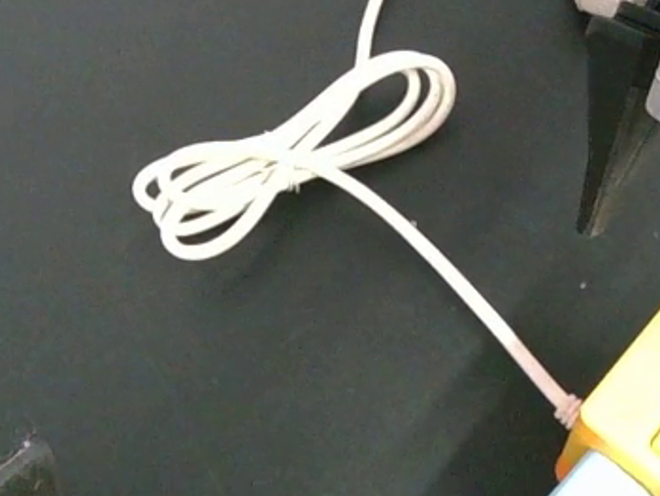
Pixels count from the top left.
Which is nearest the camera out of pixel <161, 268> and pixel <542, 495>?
Pixel <542, 495>

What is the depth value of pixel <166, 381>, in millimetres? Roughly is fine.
351 millimetres

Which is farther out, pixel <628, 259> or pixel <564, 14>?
Pixel <564, 14>

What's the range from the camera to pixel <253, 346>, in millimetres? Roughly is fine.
354 millimetres

